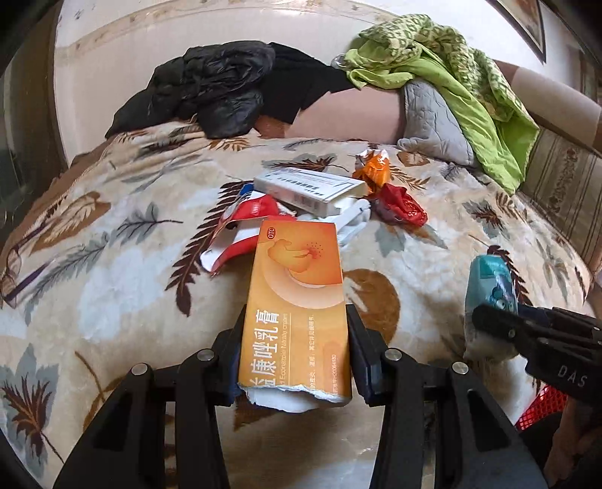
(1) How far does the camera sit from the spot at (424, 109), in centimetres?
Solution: ~53.4 cm
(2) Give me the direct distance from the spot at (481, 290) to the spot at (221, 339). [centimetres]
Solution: ~16.7 cm
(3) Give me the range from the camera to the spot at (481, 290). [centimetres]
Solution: ~12.7 cm
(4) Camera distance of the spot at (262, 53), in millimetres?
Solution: ~468 mm
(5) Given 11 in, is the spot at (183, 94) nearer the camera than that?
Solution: no
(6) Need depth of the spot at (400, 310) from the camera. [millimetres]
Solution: ~174 mm
